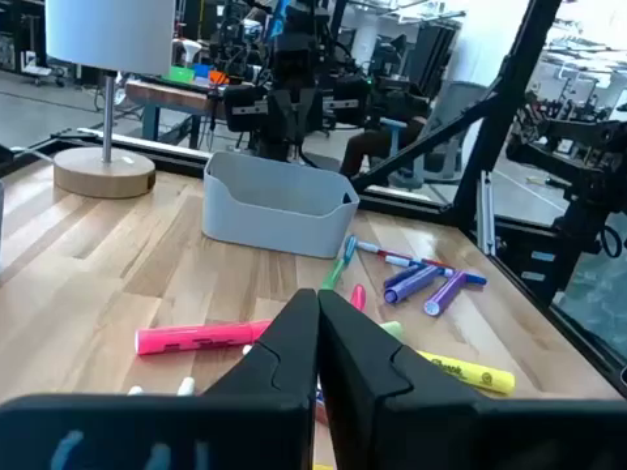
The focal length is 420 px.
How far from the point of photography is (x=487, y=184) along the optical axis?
77.2cm

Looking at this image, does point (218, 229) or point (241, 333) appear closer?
point (241, 333)

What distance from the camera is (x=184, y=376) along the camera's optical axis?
30.8cm

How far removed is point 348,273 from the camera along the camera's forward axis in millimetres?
525

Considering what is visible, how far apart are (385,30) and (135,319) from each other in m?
3.622

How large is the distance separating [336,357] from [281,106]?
0.501 metres

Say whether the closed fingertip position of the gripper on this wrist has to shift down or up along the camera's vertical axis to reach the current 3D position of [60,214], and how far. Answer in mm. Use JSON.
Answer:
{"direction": "up", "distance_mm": 45}

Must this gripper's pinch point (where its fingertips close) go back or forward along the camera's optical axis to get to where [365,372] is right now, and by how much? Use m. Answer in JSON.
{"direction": "back", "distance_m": 0.043}

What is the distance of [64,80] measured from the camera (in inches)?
171.11

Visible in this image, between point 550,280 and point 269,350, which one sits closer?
point 269,350

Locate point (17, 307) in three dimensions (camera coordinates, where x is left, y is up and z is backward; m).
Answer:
(0.243, -0.060, -0.328)

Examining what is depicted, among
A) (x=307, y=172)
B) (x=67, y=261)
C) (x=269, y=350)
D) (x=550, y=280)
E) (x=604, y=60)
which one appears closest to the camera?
(x=269, y=350)

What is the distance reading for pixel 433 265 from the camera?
0.576m

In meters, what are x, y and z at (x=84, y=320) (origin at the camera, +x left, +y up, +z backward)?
(0.190, -0.071, -0.335)

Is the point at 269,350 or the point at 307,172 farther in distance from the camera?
the point at 307,172

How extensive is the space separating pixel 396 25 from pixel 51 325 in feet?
12.122

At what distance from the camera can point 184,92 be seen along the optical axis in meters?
1.871

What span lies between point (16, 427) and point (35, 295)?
0.383 meters

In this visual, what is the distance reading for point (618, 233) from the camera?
875mm

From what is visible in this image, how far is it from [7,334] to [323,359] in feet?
1.041

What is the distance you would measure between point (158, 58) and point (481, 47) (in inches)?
136.93

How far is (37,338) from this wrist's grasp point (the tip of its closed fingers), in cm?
29.3

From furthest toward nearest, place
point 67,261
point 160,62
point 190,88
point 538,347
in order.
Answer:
point 190,88 → point 160,62 → point 538,347 → point 67,261

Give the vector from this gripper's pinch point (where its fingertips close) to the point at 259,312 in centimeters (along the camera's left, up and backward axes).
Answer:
(5.5, -5.5, -29.5)

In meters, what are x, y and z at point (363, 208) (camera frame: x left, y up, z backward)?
(-0.089, 0.048, -0.775)

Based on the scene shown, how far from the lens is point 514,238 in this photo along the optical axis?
2.738 ft

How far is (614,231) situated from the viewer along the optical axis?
87.0 centimetres
